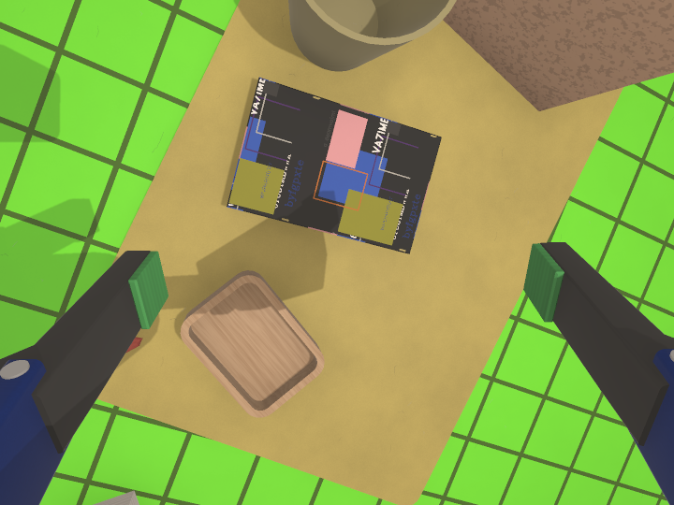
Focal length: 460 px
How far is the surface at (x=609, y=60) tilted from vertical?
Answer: 0 deg
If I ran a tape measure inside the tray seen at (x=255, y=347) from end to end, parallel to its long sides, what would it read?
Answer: 7.3 centimeters
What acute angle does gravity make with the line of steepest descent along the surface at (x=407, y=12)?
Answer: 8 deg
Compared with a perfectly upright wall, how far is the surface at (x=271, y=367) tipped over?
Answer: 90 deg
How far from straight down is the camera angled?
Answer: 14 deg
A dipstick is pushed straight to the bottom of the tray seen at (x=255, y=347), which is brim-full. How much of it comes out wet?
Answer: 1.5 centimeters
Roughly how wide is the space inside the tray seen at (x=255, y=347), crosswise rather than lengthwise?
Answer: 5.1 centimeters
